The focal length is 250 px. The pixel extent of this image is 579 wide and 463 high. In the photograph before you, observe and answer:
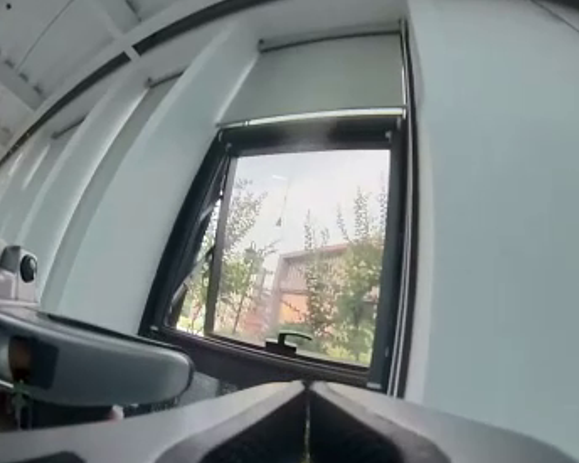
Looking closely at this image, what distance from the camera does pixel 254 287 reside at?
89.5 centimetres

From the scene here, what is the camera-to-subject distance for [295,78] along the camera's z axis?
3.372 ft

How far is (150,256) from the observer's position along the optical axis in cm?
77.0

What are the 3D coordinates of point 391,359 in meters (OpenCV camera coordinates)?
(0.221, 0.279, 0.485)

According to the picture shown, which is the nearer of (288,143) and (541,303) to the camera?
(541,303)

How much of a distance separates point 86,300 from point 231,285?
0.486 metres

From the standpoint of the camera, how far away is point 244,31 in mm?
1137

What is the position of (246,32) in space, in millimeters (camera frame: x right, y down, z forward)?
(-234, -1022, 1148)

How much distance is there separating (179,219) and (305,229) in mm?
450

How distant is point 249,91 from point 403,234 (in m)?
0.921

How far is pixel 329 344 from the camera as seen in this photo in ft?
2.408

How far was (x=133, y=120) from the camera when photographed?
1.429 metres

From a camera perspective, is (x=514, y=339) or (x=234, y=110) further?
(x=234, y=110)

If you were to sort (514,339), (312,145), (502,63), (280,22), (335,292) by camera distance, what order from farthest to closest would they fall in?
(280,22) > (312,145) > (335,292) > (502,63) > (514,339)

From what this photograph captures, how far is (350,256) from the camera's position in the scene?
799mm

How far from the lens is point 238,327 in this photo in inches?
34.27

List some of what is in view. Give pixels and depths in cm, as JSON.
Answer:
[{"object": "covering", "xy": [325, 78], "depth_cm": 96.6}]

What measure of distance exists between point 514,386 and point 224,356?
635 millimetres
